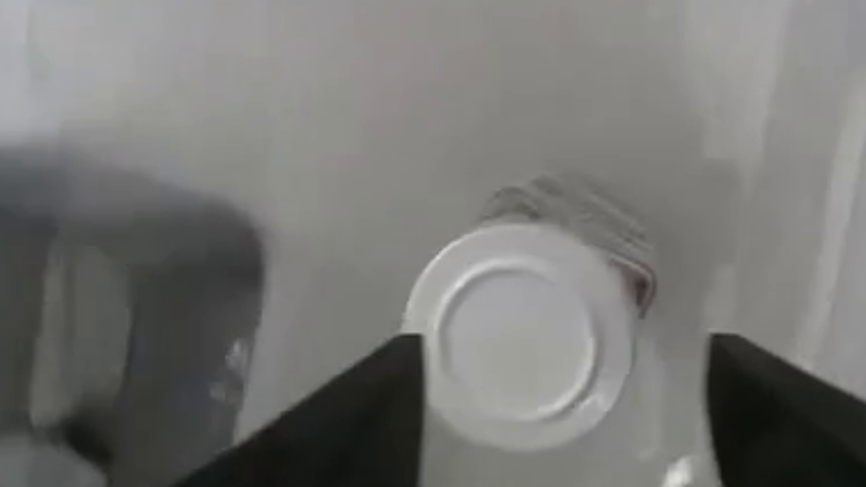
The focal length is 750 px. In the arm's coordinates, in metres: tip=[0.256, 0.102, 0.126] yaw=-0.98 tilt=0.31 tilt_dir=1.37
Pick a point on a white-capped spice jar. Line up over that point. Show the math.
White-capped spice jar: pixel (506, 334)
Spot straight below the gripper: (595, 331)
Error right in the picture: about -0.016 m
Error up in the picture: about -0.001 m
Picture right, in the arm's axes = (cos(yaw), sin(yaw)) = (cos(-0.98), sin(-0.98)) = (0.557, -0.830)
Picture up, in the arm's axes = (-sin(yaw), cos(yaw)) = (0.830, 0.557)
Move = error right * picture right + error up * picture up = -0.016 * (0.557, -0.830) + (-0.001) * (0.830, 0.557) = (-0.010, 0.013) m
Goal = tip + move = (0.256, 0.102) + (-0.010, 0.013) = (0.246, 0.115) m
Distance to move = sqrt((-0.010)^2 + 0.013^2) = 0.016 m
Lined up before the move (within 0.02 m)? 0.016 < 0.02, so yes
